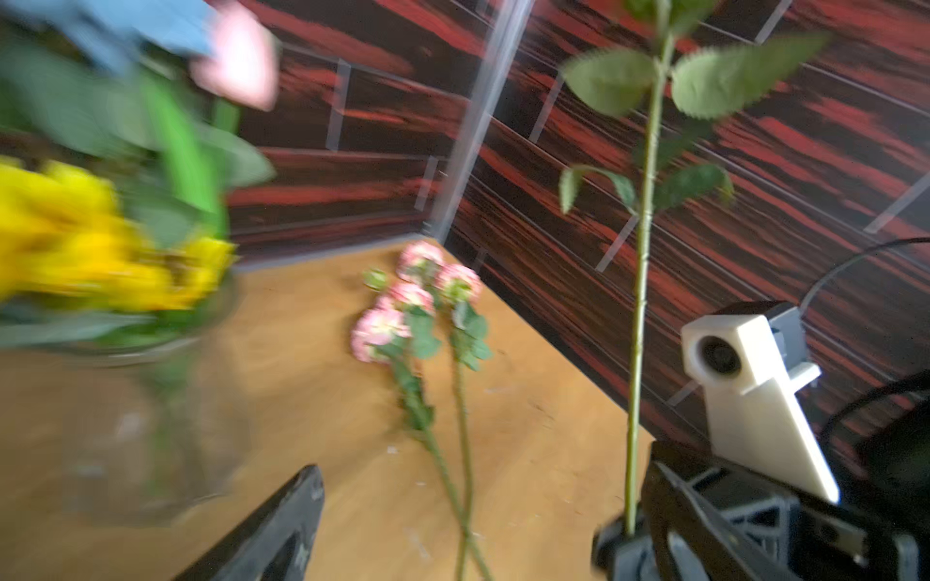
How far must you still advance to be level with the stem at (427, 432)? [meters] That'd be 0.20 m.
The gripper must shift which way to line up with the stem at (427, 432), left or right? It's left for the stem at (427, 432).
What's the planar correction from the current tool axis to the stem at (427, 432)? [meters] Shift 0.05 m left and 0.21 m down.
